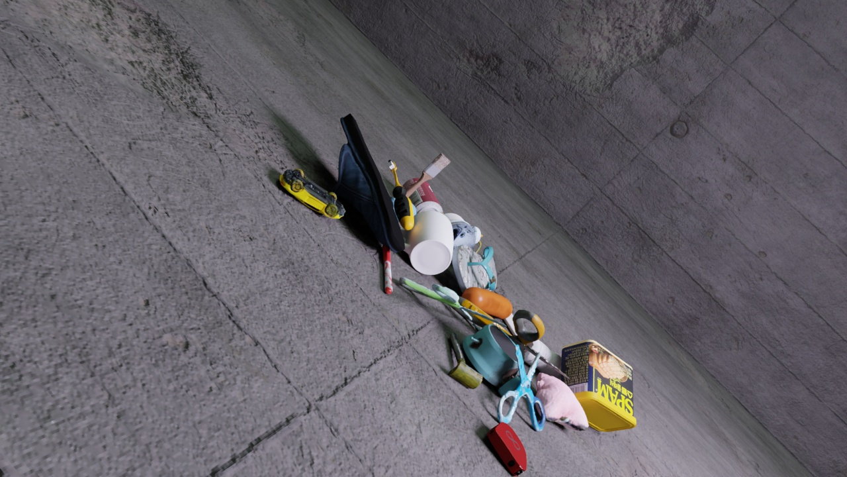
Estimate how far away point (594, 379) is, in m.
0.977
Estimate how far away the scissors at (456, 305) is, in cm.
87.6
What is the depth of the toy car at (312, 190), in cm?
87.2
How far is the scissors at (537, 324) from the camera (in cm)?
92.6
